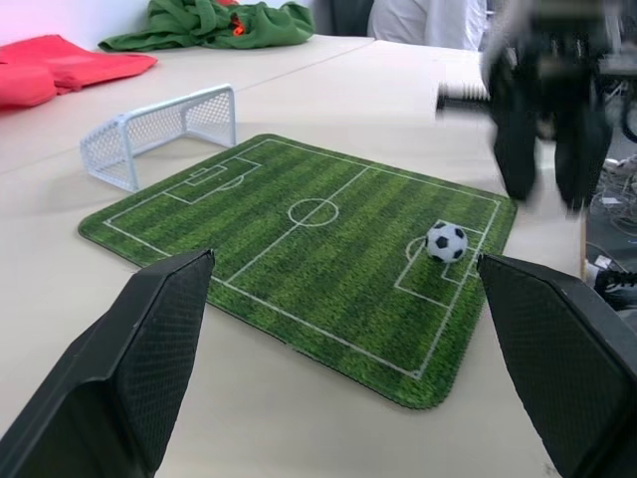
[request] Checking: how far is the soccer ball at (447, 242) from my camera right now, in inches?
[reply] 8.5 inches
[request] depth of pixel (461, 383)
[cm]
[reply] 15.8 centimeters
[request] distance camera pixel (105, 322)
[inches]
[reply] 2.5 inches
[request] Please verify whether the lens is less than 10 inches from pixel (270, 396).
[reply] Yes
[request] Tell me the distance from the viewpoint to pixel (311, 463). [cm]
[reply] 13.1 centimeters
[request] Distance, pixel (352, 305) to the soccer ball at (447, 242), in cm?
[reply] 6.6 centimeters
